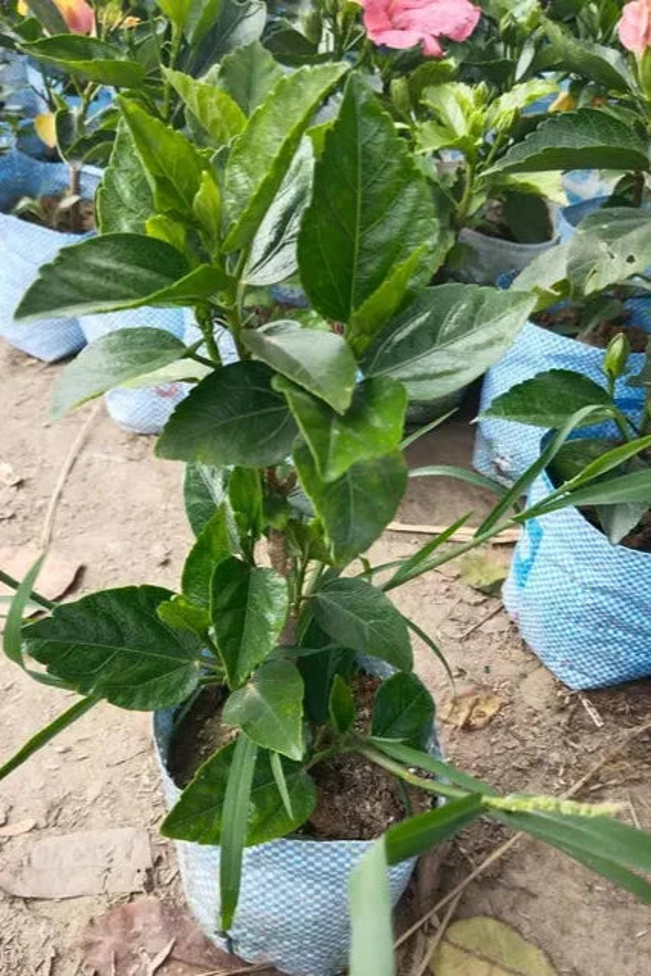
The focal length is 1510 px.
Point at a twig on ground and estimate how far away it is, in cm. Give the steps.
Location: (64, 477)
Edge pixels: (40, 547), (100, 400)
Span in pixels = √((100 − 40)² + (547 − 400)²) = 159 px
Actual span ≈ 12.5 cm
Depth = focal length × actual span ÷ span in pixels = 1510 × 12.5 ÷ 159 = 118.7 cm
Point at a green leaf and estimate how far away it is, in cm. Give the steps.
Location: (365, 216)
Edge pixels: (356, 347), (365, 84)
Span in pixels = √((365 − 356)² + (347 − 84)²) = 263 px
Actual span ≈ 11.9 cm
Depth = focal length × actual span ÷ span in pixels = 1510 × 11.9 ÷ 263 = 68.3 cm
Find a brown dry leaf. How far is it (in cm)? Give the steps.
Location: (471, 709)
Edge pixels: (440, 718), (503, 700)
Span in pixels = √((503 − 440)² + (718 − 700)²) = 66 px
Actual span ≈ 4.6 cm
Depth = focal length × actual span ÷ span in pixels = 1510 × 4.6 ÷ 66 = 105.2 cm
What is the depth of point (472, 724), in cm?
104.9
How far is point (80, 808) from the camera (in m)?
0.99
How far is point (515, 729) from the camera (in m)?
1.05
